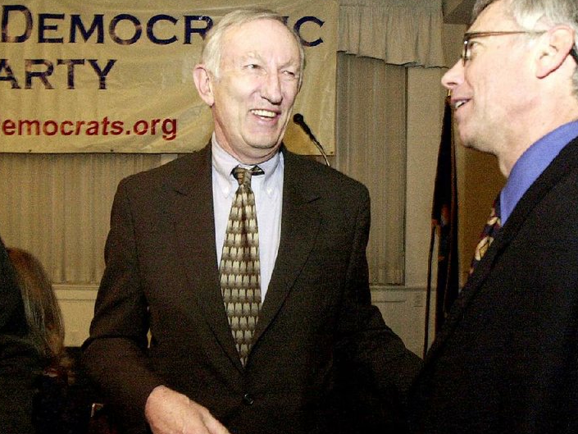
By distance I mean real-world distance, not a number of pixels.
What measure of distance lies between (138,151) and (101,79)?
628 millimetres

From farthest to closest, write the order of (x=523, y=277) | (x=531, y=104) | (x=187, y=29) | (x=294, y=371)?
(x=187, y=29)
(x=294, y=371)
(x=531, y=104)
(x=523, y=277)

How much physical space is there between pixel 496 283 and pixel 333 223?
60 centimetres

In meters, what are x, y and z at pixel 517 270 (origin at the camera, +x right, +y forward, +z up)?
(0.33, 0.84, -0.08)

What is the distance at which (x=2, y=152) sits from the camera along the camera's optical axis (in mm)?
4616

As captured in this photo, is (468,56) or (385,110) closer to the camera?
(468,56)

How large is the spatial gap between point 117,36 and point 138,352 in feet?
12.5

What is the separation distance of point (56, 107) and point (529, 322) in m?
4.47

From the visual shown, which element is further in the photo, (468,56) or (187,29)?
(187,29)

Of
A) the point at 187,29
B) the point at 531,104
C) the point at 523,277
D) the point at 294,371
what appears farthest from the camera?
the point at 187,29

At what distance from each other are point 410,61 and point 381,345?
12.7 ft

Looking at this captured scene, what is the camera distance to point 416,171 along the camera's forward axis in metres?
5.02

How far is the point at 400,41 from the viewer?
4827mm

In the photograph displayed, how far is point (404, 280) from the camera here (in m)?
5.03

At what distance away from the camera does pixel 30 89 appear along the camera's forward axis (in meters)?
4.54

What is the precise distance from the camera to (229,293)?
4.34ft

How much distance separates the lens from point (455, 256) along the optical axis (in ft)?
12.3

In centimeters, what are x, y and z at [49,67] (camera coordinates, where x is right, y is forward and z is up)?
(-191, 453, 119)

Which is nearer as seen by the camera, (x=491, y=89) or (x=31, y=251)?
(x=491, y=89)

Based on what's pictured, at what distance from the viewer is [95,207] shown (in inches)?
195

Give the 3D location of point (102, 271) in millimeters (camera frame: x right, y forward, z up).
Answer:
(-1618, 4903, -468)

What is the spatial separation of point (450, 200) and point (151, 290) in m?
2.92

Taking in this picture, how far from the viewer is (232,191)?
1449mm
